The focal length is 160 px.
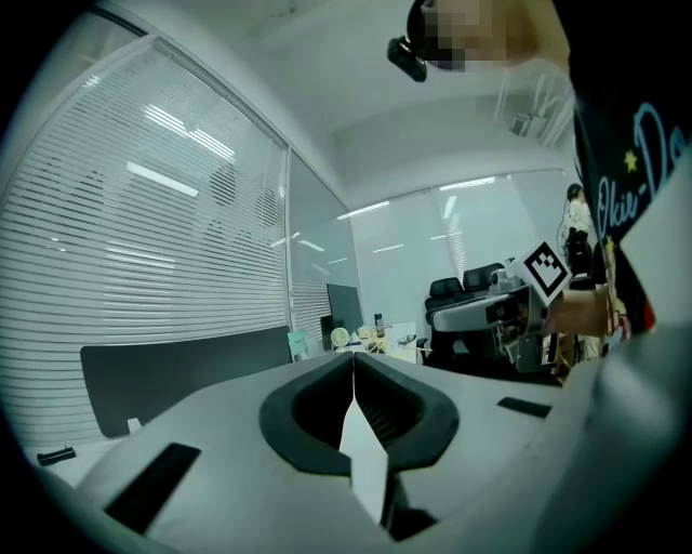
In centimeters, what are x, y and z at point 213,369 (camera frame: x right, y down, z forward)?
(-45.1, 31.6, 40.8)

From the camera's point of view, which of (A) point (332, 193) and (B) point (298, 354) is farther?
(A) point (332, 193)

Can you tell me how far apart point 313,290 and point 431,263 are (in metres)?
1.42

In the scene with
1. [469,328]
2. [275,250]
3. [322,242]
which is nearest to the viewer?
[469,328]

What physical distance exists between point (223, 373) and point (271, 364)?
232 millimetres

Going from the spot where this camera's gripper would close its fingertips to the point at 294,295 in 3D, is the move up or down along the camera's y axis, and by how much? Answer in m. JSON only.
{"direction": "down", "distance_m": 0.072}

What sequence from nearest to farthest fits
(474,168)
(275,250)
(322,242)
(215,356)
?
(215,356)
(275,250)
(322,242)
(474,168)

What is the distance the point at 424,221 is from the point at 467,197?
0.65 m

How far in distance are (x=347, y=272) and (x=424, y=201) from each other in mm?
1343

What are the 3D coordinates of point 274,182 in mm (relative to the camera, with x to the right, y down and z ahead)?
(-511, -641, 979)

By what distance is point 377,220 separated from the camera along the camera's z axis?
82.74 inches

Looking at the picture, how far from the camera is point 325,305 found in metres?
1.25

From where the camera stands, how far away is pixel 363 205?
7.030 feet

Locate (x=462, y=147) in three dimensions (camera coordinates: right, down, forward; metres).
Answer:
(1.584, -1.775, 1.640)

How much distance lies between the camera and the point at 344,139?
2.34m

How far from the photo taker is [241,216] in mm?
722

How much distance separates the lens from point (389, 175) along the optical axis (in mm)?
2024

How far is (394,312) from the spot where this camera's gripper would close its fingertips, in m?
1.92

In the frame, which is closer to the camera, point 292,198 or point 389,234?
point 292,198

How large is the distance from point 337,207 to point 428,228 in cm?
114.8

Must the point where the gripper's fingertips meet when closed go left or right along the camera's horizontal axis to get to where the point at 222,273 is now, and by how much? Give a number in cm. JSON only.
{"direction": "left", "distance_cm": 54.0}

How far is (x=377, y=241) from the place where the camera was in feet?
6.80

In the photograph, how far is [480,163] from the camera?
1.55m

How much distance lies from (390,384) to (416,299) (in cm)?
193.7

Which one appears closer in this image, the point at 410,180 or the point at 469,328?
the point at 469,328

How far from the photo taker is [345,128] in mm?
2238

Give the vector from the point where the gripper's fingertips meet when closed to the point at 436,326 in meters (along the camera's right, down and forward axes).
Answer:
(0.098, 0.008, 0.067)
